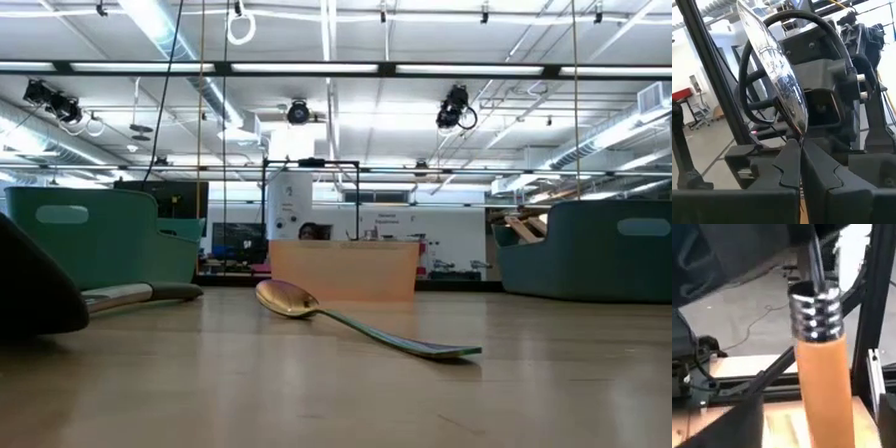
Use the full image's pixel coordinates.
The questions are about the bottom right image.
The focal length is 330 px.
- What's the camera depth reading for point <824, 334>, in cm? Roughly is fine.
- 9 centimetres.
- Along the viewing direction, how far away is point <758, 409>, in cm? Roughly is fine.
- 9 centimetres.
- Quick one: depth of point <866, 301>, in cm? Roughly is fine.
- 59 centimetres.
